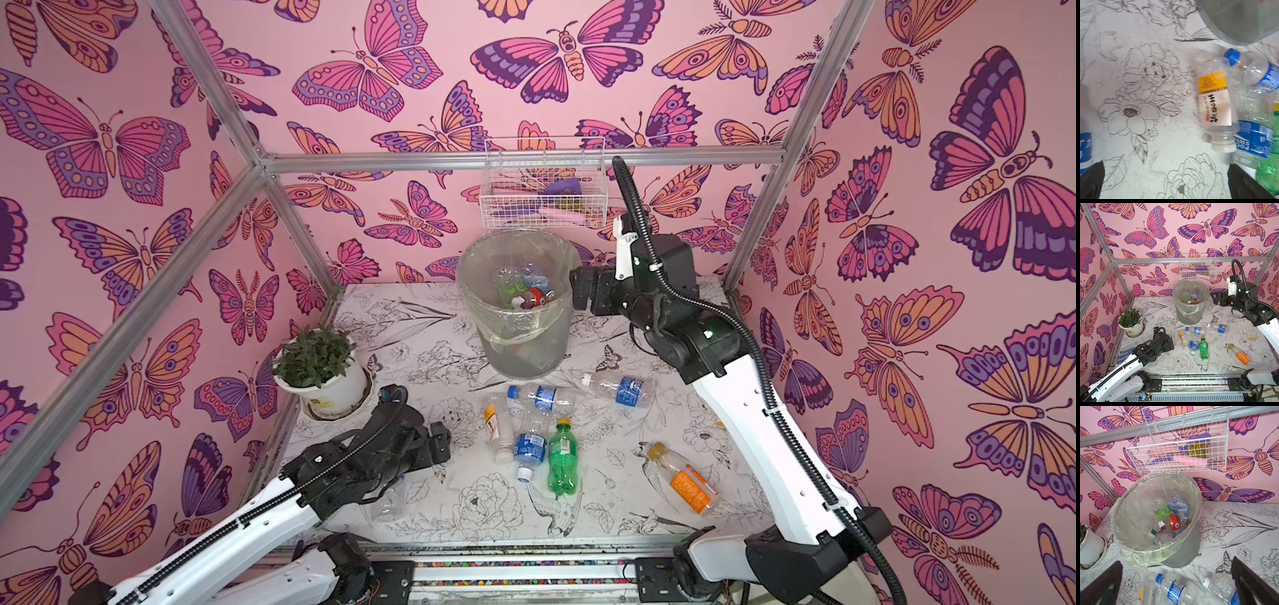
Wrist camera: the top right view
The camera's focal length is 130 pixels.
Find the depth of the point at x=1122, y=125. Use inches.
8.3 in

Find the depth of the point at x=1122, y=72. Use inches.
8.6 in

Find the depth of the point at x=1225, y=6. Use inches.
9.7 in

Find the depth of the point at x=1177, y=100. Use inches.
9.9 in

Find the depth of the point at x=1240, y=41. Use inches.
11.9 in

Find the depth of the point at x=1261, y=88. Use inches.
10.8 in

